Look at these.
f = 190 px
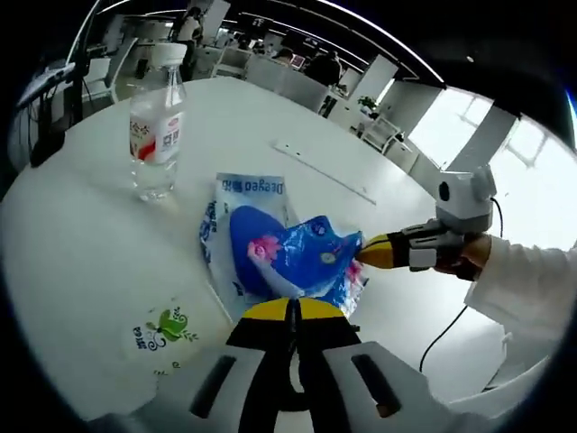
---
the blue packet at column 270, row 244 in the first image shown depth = 17.7 cm.
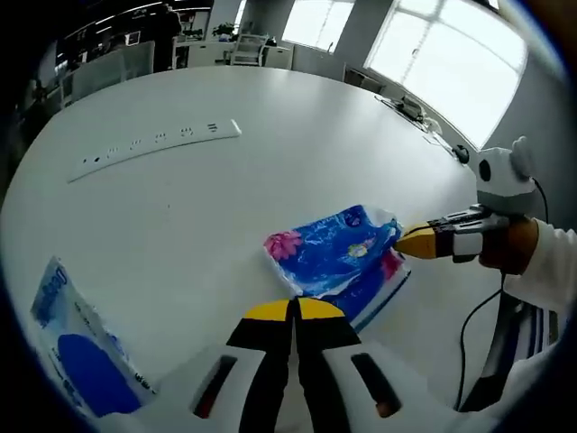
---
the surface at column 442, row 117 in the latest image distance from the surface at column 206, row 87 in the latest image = 211.8 cm.
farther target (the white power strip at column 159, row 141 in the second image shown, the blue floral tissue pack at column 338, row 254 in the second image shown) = The white power strip.
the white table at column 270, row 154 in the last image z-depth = 24.9 cm.
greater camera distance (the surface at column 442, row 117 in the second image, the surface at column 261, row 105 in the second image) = The surface at column 442, row 117 in the second image.
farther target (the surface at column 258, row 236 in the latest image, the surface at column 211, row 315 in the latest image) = The surface at column 258, row 236 in the latest image.
